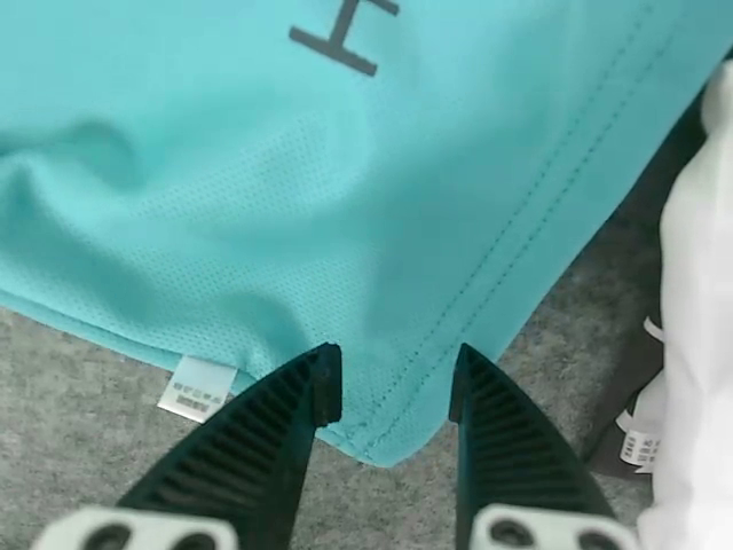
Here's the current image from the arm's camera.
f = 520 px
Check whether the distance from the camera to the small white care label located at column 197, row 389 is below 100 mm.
nope
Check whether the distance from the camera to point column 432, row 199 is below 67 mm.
nope
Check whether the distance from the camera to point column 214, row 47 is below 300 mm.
yep
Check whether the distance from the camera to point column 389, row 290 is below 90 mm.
nope
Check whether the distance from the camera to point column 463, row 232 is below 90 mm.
nope
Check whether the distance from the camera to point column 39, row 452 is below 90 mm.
nope
